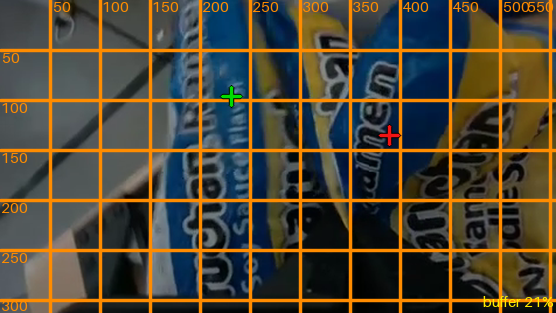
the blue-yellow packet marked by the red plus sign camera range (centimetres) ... 9.6
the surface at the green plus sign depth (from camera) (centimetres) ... 10.8
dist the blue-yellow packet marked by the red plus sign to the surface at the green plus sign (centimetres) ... 4.5
